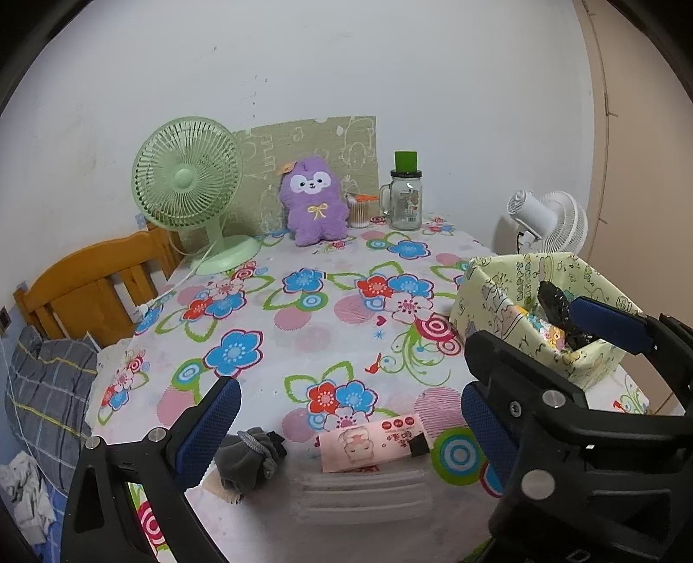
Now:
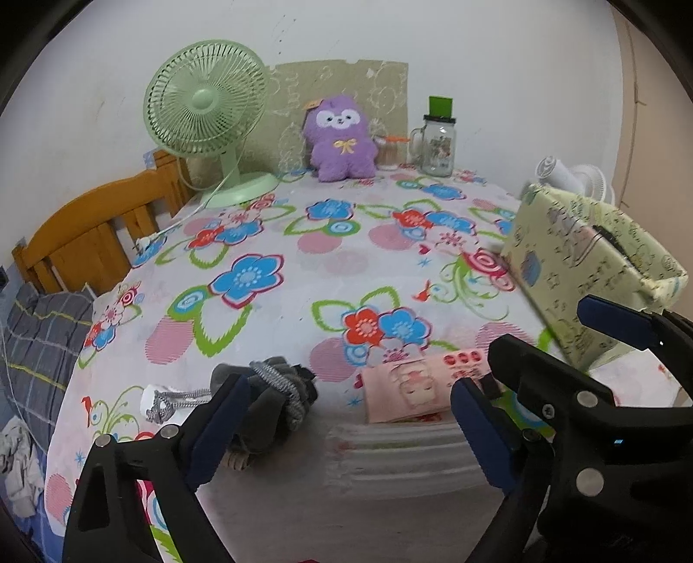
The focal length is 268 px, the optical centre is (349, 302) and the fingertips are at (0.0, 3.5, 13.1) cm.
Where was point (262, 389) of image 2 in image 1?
[246, 451]
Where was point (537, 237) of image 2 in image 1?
[474, 310]
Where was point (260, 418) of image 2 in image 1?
[245, 470]
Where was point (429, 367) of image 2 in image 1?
[368, 431]
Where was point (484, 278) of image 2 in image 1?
[432, 345]
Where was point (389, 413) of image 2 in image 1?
[336, 466]
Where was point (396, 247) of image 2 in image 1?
[357, 321]
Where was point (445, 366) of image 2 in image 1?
[382, 430]
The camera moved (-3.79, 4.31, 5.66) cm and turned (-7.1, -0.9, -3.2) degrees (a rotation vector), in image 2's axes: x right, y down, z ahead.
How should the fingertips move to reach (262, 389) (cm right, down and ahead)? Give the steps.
Match in image 1: (246, 451)
Lens distortion: too large to triangulate
Estimated depth ≈ 12.9 cm
Right of the camera ≈ -4.5 cm
Down from the camera ≈ 4.5 cm
Offset = (right, down, depth) − fingertips = (-4.5, 4.5, 12.9) − (0.0, 3.5, 13.1) = (-4.5, 1.0, -0.2) cm
Would the fingertips close on that exact spot? maybe
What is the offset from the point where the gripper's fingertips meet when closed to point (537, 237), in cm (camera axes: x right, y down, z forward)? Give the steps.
Match in image 1: (474, 310)
Lens distortion: too large to triangulate
Estimated depth ≈ 19.6 cm
Right of the camera ≈ 17.3 cm
Down from the camera ≈ -6.0 cm
Offset = (right, down, depth) − fingertips = (17.3, -6.0, 19.6) − (0.0, 3.5, 13.1) = (17.3, -9.5, 6.5) cm
Would the fingertips close on that exact spot? no
